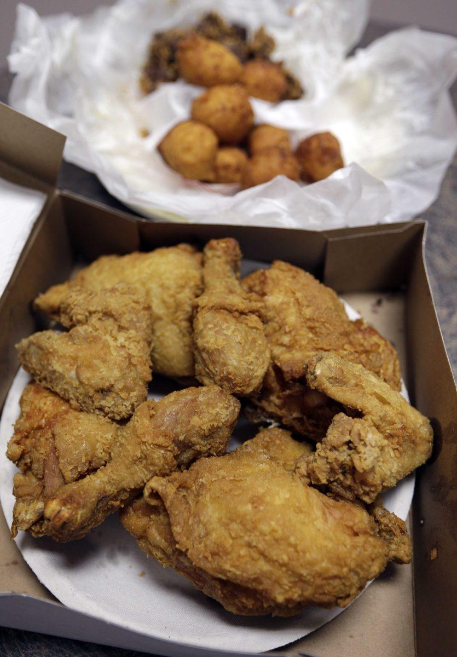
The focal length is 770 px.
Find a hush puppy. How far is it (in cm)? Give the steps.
Position in the image: (207, 62)
Edges: (177, 50), (240, 74)
Span in the image = sqrt((240 - 177)**2 + (74 - 50)**2) = 67 px
Physical span ~ 5.4 cm
Depth = focal length * physical span / span in the image = 770 * 5.4 / 67 = 62.1 cm
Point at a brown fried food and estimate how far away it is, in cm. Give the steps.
Position in the image: (256, 531)
Edges: (134, 502), (404, 553)
Span in the image = sqrt((404 - 134)**2 + (553 - 502)**2) = 275 px
Physical span ~ 14.5 cm
Depth = focal length * physical span / span in the image = 770 * 14.5 / 275 = 40.6 cm
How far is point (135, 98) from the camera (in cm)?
65.0
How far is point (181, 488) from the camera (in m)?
0.424
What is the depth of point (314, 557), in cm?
39.6
